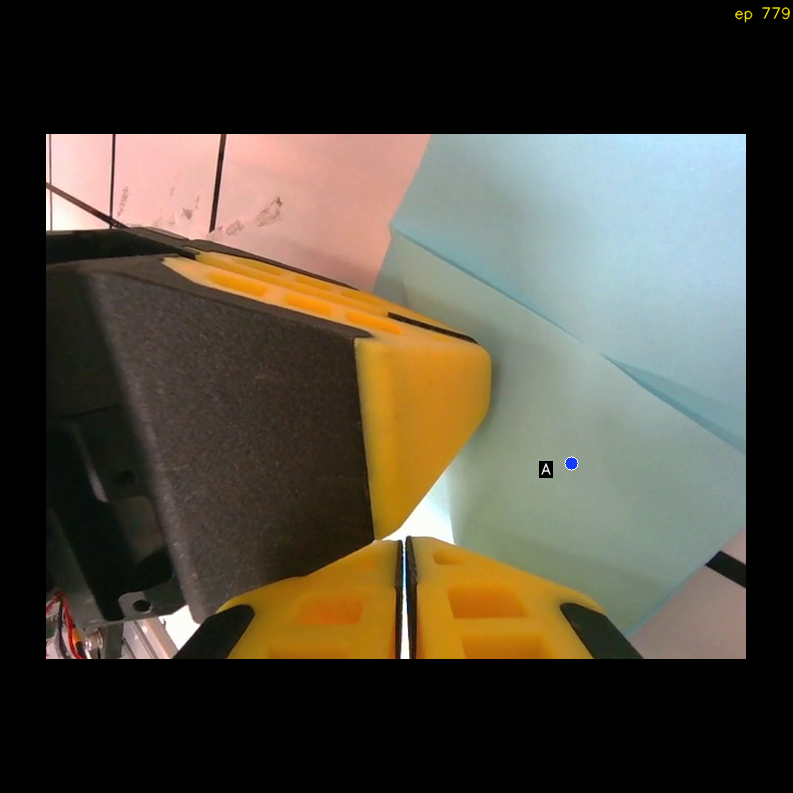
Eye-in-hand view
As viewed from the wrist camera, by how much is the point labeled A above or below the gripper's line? up 2.1 centimetres
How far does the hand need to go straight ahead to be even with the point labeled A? 0.7 centimetres
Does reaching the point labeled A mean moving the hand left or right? right
